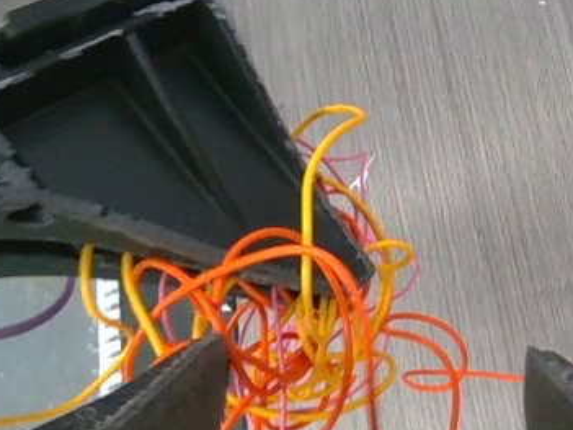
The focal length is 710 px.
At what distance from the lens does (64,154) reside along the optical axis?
15.6cm

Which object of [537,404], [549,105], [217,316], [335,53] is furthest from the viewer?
[335,53]

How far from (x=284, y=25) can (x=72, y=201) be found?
1.085ft

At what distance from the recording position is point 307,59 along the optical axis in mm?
434

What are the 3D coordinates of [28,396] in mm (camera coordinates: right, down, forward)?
(-189, 135, 542)

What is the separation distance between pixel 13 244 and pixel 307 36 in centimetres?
30.9

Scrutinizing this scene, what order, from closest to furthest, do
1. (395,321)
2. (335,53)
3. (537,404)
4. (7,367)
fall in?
(537,404) < (395,321) < (335,53) < (7,367)

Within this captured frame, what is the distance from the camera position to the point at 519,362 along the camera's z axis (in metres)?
0.301

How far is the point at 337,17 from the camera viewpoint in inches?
16.79

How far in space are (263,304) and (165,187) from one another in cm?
3.5

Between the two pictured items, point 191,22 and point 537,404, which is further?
point 191,22

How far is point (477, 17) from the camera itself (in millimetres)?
361

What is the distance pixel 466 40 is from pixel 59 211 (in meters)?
0.271

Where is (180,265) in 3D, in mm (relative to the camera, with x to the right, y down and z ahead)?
(-23, 12, 163)

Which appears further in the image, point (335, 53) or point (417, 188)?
point (335, 53)

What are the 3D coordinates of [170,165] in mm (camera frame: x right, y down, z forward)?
(-25, -11, 165)

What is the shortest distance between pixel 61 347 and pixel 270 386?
1.305 feet

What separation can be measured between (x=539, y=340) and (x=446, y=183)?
3.66 inches

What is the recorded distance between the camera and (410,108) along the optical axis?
375 mm

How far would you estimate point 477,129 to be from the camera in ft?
1.130

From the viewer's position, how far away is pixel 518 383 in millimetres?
299

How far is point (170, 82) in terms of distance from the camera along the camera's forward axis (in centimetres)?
17.2

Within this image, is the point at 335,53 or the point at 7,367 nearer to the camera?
the point at 335,53
